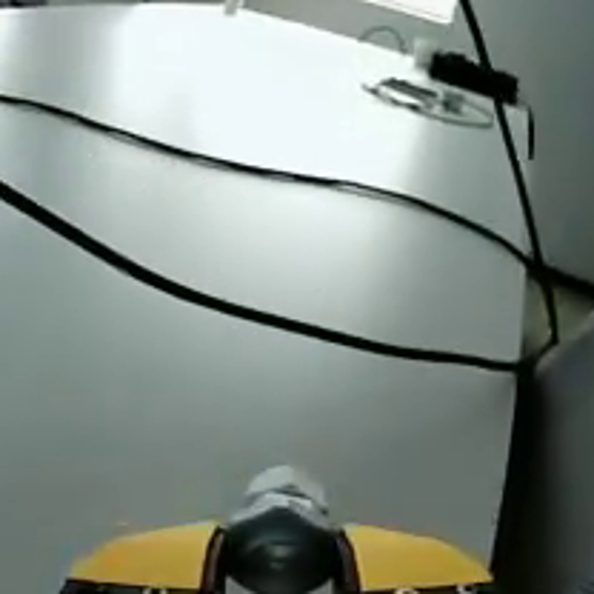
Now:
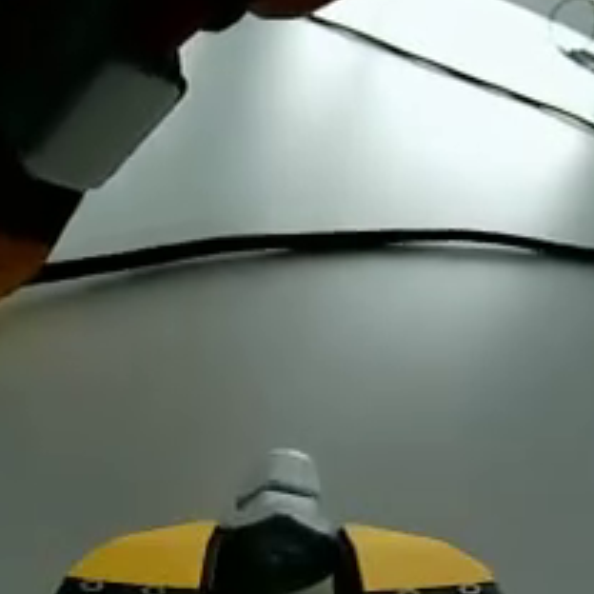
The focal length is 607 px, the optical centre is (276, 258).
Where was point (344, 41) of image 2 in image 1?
[119, 151]
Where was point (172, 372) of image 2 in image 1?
out of view
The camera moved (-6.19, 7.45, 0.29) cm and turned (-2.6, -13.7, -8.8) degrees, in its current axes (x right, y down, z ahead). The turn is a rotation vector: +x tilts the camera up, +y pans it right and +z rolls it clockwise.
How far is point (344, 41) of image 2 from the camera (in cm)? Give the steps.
Match in image 1: (119, 151)
Lens distortion: too large to triangulate
Depth by eye ≈ 56.4 cm
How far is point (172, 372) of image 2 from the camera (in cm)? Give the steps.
Match in image 1: out of view, so can't triangulate
Depth by eye ≈ 16.5 cm
